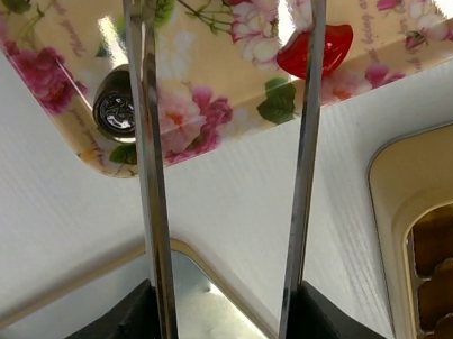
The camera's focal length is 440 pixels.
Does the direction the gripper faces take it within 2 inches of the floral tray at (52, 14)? no
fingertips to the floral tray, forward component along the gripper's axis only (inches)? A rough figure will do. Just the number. 4
